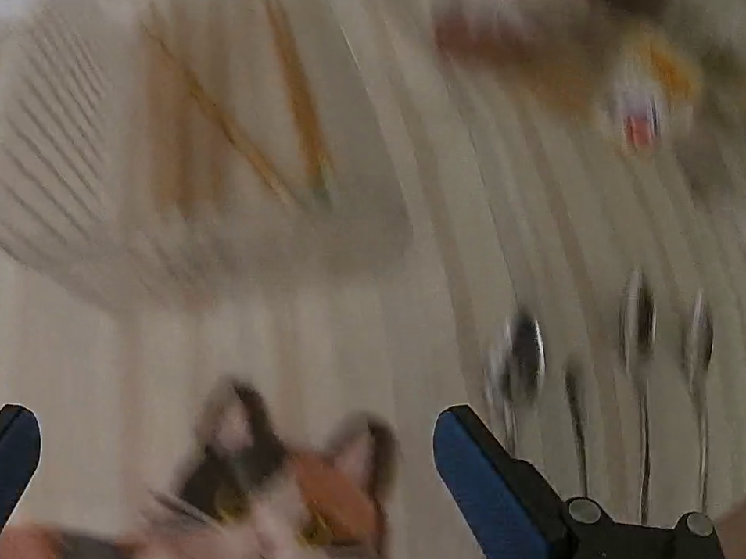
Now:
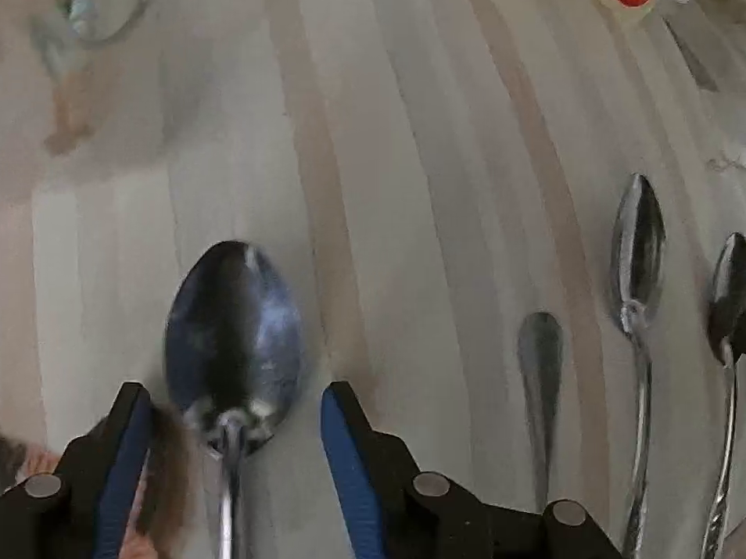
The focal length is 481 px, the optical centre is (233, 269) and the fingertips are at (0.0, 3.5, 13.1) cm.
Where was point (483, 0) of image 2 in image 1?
[543, 161]
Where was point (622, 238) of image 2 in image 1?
[625, 315]
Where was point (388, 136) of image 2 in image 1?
[492, 263]
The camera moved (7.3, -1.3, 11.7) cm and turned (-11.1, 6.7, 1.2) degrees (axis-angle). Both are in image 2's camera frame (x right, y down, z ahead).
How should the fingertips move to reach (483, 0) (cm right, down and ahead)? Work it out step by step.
Same point in image 1: (543, 161)
Lens distortion: too large to triangulate
Depth ≈ 16.7 cm
Right of the camera ≈ 11.1 cm
Down from the camera ≈ -11.9 cm
From the fingertips = (right, down, depth) - fingertips = (11.1, -11.9, 16.7) - (0.0, 3.5, 13.1) = (11.1, -15.4, 3.6) cm
Between the fingers? no
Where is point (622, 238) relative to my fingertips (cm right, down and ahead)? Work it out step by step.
Same point in image 1: (625, 315)
Lens distortion: too large to triangulate
Depth ≈ 14.2 cm
Right of the camera ≈ 15.2 cm
Down from the camera ≈ -1.2 cm
From the fingertips = (right, down, depth) - fingertips = (15.2, -1.2, 14.2) - (0.0, 3.5, 13.1) = (15.2, -4.7, 1.1) cm
Between the fingers? no
